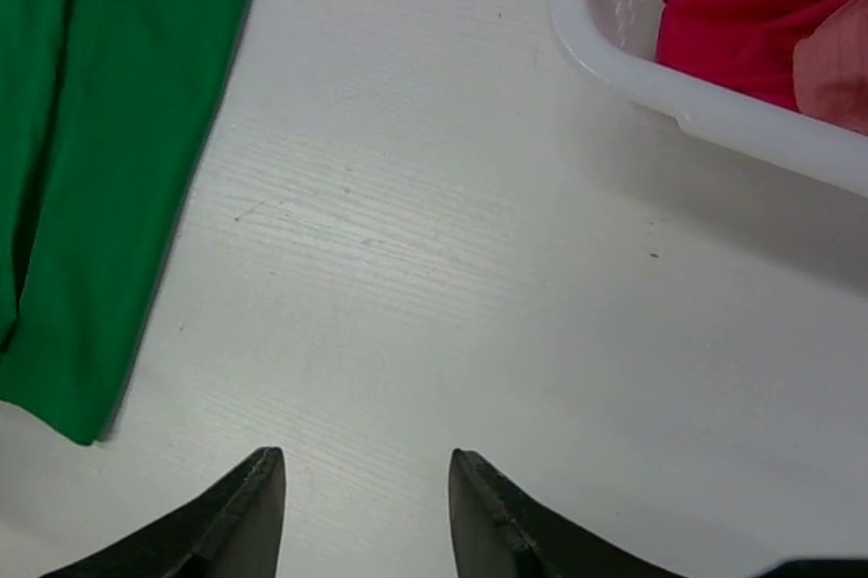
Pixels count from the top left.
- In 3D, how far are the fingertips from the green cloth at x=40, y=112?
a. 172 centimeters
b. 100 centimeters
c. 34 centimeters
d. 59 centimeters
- c. 34 centimeters
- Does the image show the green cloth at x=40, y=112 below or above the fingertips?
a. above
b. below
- a. above
